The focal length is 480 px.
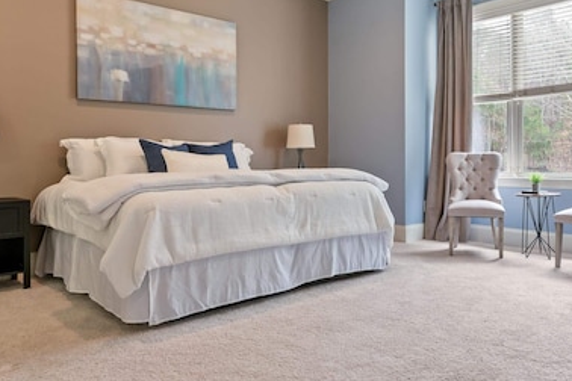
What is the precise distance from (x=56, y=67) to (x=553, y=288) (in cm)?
407

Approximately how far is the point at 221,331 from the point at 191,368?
445 millimetres

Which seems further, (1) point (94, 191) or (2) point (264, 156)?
(2) point (264, 156)

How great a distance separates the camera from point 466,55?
482 cm

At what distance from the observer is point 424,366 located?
195 centimetres

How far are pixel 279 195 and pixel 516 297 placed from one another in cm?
162

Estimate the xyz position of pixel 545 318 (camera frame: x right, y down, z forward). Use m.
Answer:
(1.40, 0.69, 2.47)

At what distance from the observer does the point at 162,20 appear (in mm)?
4514

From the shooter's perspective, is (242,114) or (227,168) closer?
(227,168)

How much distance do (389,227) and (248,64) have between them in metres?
2.51

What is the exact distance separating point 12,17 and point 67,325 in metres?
2.48

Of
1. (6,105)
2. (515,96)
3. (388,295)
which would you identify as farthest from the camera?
(515,96)

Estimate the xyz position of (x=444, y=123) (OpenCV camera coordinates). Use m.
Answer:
(1.71, -0.73, 5.02)

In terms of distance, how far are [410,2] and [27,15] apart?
351 centimetres

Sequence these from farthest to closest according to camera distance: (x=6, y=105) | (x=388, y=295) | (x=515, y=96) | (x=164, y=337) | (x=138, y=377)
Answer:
(x=515, y=96)
(x=6, y=105)
(x=388, y=295)
(x=164, y=337)
(x=138, y=377)

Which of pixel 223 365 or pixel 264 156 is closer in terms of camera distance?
pixel 223 365

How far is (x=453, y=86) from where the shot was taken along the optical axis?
493 cm

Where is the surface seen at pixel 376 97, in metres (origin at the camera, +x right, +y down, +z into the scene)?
(1.01, -1.04, 5.27)

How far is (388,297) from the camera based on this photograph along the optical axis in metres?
3.00

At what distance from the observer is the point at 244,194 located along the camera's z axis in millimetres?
2935

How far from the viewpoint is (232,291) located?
2.89 m

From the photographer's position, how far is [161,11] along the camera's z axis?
4509 millimetres

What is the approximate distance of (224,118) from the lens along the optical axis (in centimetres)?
501
